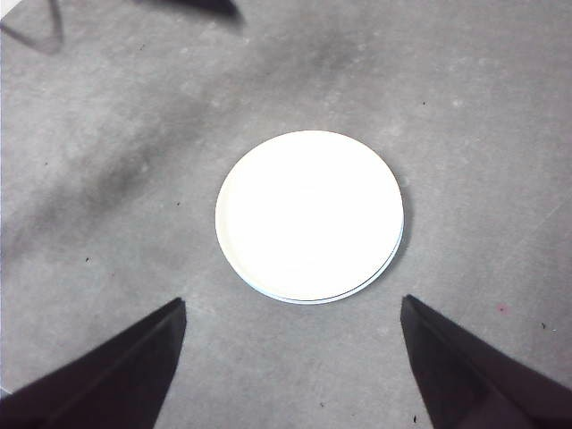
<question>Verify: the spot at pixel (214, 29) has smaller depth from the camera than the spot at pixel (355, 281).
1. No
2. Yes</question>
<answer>1. No</answer>
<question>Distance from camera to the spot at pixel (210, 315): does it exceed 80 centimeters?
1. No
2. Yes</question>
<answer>1. No</answer>
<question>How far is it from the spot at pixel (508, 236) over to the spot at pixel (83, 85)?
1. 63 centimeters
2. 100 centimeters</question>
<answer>1. 63 centimeters</answer>
